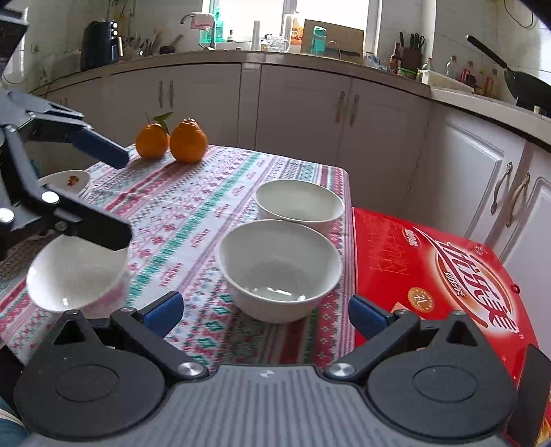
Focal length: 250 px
From the viewpoint of this photo, the red box located at (430, 275) is thirty-one centimetres away.
The depth of the spot at pixel (172, 240) is thirty-one centimetres.
In this image, the depth of the spot at pixel (258, 46) is roughly one hundred nineteen centimetres.
Going straight from the red box located at (430, 275) to the spot at pixel (361, 279) covers twelve centimetres.
The camera is separated from the spot at pixel (361, 279) by thirty centimetres.
Measured from the camera, the spot at pixel (303, 261) is twenty-six centimetres away.
Taking depth into account, the spot at pixel (258, 46) and the spot at pixel (365, 227) are one hundred thirty-seven centimetres apart.
The distance separating the spot at pixel (303, 261) and the spot at pixel (172, 240) is roughly seventeen centimetres.
